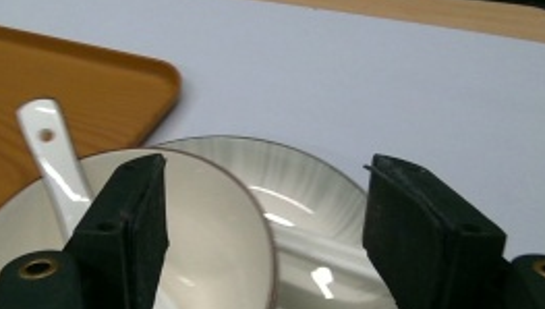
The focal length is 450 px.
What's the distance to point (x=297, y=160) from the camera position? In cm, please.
About 23.7 centimetres from the camera.

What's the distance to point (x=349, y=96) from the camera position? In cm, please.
About 32.0 centimetres from the camera.

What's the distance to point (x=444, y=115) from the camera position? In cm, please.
About 30.5 centimetres from the camera.

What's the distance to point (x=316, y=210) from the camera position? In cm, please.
About 22.7 centimetres from the camera.

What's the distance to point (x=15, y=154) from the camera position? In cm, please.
About 28.4 centimetres from the camera.

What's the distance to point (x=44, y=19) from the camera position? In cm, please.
About 41.0 centimetres from the camera.

